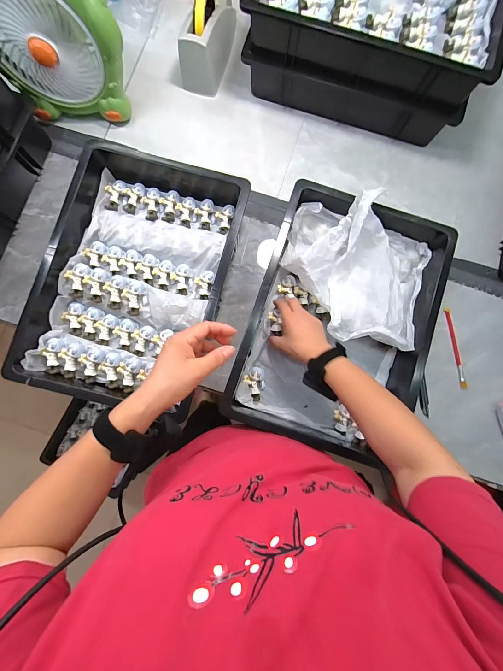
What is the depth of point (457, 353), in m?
0.572
